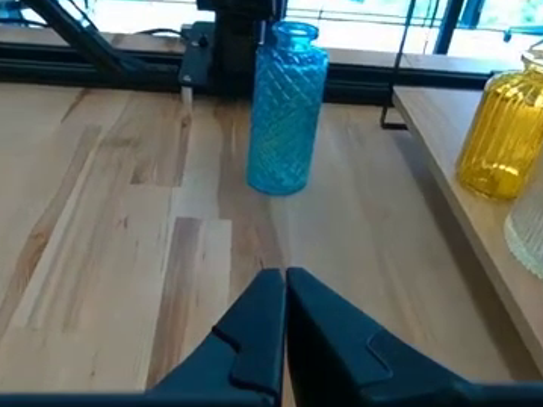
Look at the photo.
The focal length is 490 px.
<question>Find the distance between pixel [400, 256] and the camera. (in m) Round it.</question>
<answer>0.37 m</answer>
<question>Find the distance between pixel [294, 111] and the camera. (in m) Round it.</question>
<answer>0.37 m</answer>
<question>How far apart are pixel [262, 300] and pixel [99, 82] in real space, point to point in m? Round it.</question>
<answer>0.52 m</answer>
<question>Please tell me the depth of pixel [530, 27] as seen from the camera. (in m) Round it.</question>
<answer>3.36 m</answer>
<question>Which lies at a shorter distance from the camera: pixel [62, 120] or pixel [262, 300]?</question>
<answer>Pixel [262, 300]</answer>
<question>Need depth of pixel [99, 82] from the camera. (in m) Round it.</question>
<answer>0.54 m</answer>
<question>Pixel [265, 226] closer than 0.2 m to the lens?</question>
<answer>Nope</answer>
